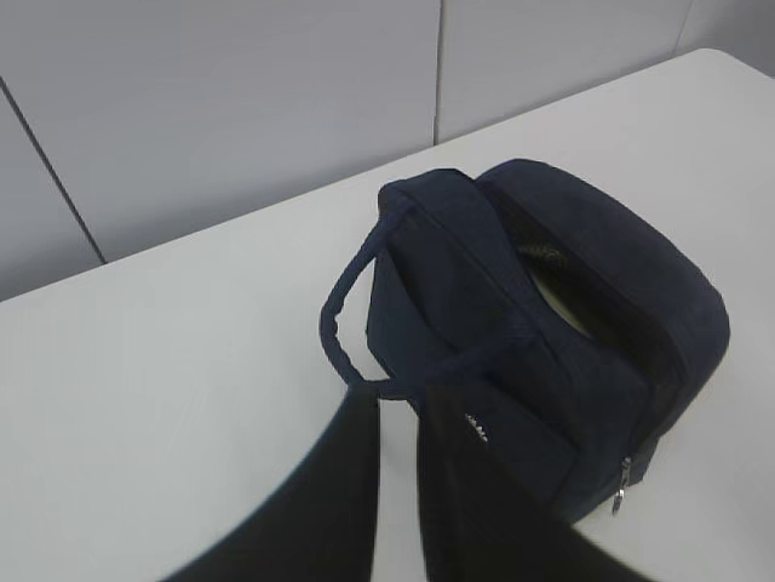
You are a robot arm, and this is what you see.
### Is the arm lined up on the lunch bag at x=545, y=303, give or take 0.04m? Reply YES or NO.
NO

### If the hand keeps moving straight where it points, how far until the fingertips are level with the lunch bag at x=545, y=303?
around 0.175m

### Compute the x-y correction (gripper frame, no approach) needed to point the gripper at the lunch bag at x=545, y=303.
0.076m right, 0.051m down

